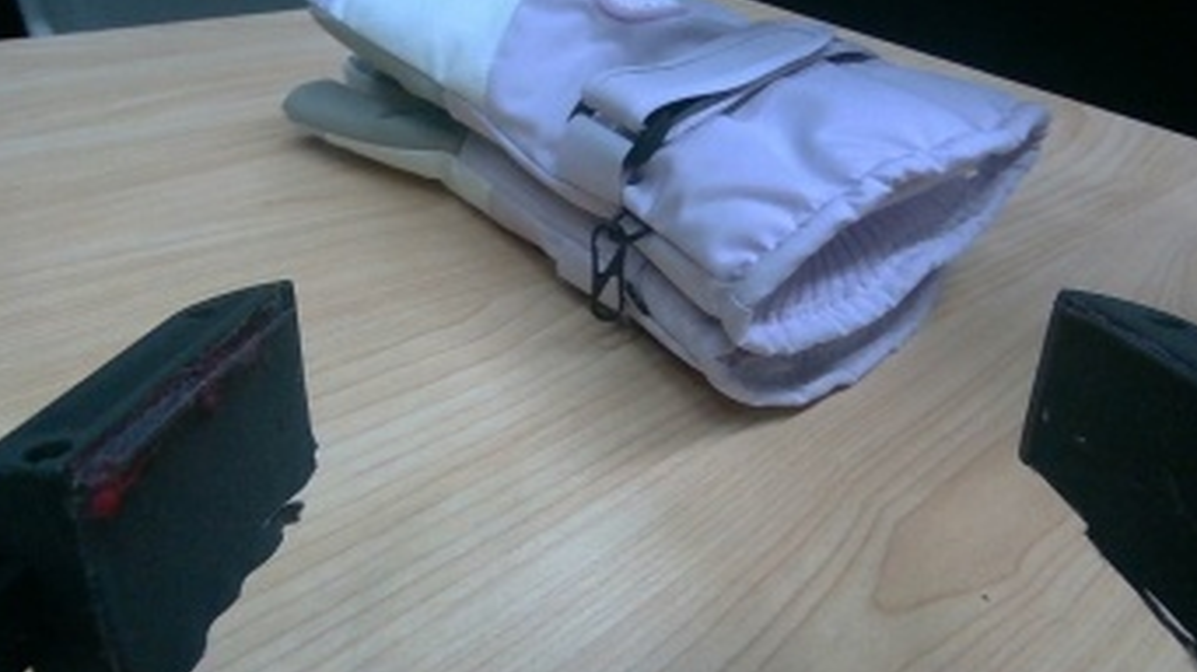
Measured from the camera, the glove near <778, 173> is 164 mm away.
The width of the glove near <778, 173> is 93 mm.
